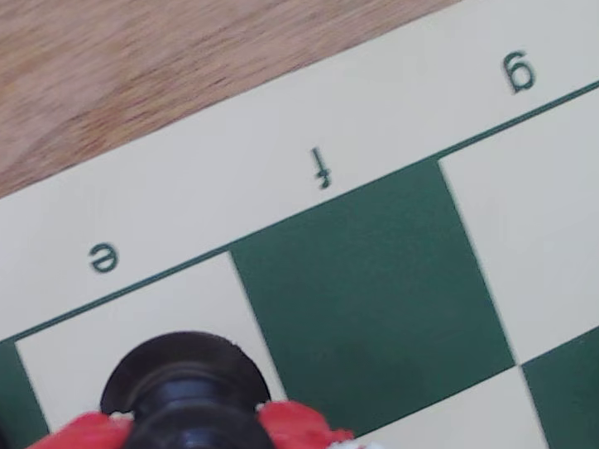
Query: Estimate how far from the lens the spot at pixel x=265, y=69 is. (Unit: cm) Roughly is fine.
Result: 17 cm
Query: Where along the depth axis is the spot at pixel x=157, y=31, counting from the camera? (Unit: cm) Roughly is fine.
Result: 17 cm
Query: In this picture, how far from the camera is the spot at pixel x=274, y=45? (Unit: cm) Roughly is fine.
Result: 17 cm
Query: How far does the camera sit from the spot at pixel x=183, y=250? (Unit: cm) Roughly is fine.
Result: 17 cm
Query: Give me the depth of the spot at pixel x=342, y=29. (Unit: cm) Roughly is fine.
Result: 17 cm
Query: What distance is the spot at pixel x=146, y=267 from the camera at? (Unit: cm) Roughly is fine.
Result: 17 cm
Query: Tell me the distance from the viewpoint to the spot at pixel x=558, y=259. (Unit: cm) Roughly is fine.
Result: 17 cm
